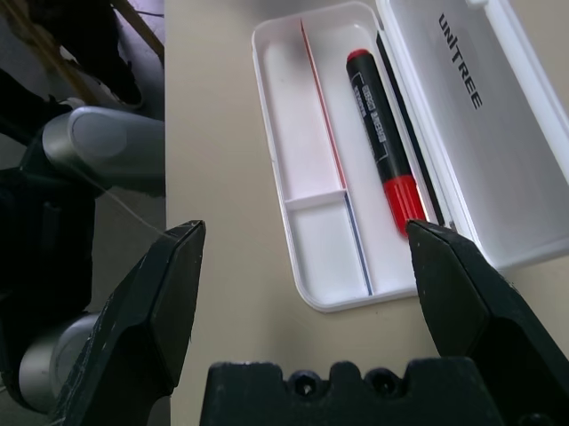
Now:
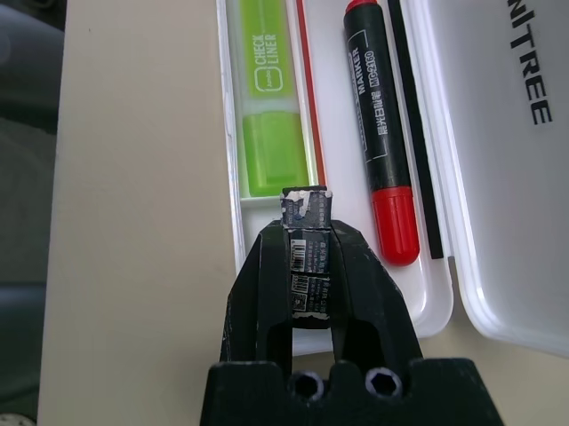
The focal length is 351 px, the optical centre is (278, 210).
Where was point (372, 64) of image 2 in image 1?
[368, 94]
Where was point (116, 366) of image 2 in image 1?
[212, 327]
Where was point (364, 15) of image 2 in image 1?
[358, 62]
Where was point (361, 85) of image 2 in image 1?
[363, 110]
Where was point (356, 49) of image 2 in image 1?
[356, 86]
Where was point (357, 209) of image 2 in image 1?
[373, 198]
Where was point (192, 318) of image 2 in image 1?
[260, 290]
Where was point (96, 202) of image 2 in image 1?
[190, 219]
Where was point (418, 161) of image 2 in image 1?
[416, 156]
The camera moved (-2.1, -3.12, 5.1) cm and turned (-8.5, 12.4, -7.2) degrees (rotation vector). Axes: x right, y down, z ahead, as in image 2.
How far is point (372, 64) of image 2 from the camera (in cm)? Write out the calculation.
In image 1: (368, 94)
Lens distortion: small
With the camera's turn undone = (368, 94) rotated by (8.5, -12.4, 7.2) degrees = (310, 46)
Shift in x = 310 - 372 = -62 px
Pixels from centre = 310 - 278 = 32 px
Depth = (focal length * move right - pixels from centre * move ahead) / shift = (351 * (-2.1) - 32 * 5.1) / (-62) = (-737.1 - 163.2) / (-62) = -900.3 / (-62) = 14.5 cm
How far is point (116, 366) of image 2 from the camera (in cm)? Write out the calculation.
In image 1: (212, 327)
Lens distortion: small
With the camera's turn undone = (212, 327) rotated by (8.5, -12.4, 7.2) degrees = (121, 263)
Shift in y = 263 - 366 = -103 px
Pixels from centre = 263 - 210 = 53 px
Depth = (focal length * move down - pixels from centre * move ahead) / shift = (351 * (-3.12) - 53 * 5.1) / (-103) = (-1095.12 - 270.3) / (-103) = -1365.42 / (-103) = 13.3 cm
